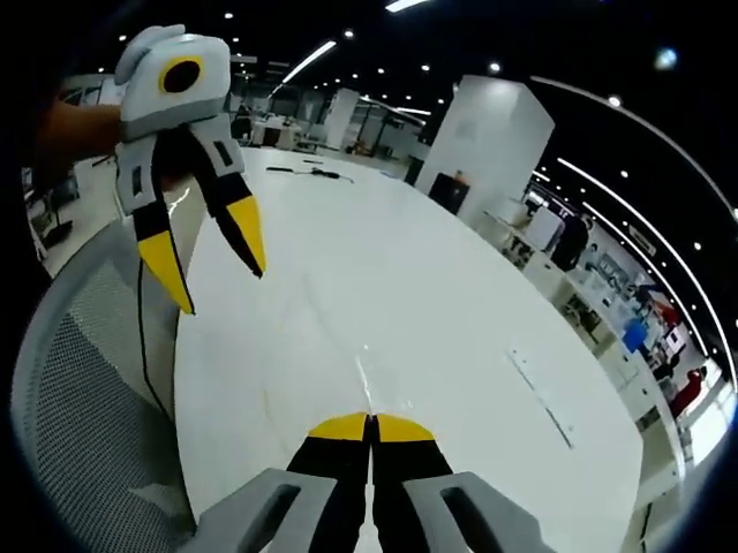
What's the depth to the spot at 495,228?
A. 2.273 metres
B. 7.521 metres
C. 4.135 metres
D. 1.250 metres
A. 2.273 metres

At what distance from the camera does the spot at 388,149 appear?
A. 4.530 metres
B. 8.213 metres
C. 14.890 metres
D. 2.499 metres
A. 4.530 metres

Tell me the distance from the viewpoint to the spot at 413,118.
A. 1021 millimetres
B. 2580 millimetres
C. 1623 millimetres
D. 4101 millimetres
D. 4101 millimetres

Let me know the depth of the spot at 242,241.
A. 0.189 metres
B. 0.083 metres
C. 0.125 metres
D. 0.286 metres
C. 0.125 metres

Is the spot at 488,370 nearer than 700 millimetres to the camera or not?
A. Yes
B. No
A. Yes

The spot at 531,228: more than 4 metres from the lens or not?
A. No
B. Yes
A. No

